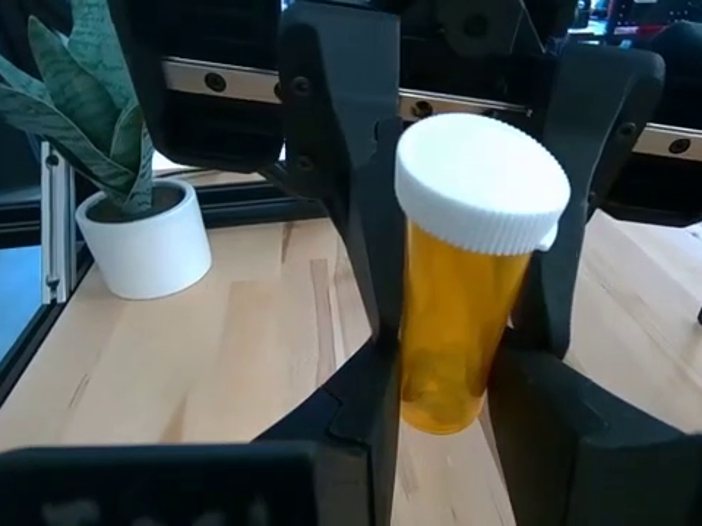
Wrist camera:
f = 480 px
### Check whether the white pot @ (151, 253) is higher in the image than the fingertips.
Yes.

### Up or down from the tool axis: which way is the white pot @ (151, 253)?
Move down.

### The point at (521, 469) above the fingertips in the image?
No.

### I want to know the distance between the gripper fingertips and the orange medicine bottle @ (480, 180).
My estimate: 0.048 m.

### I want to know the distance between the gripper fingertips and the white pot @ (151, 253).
My estimate: 0.367 m.

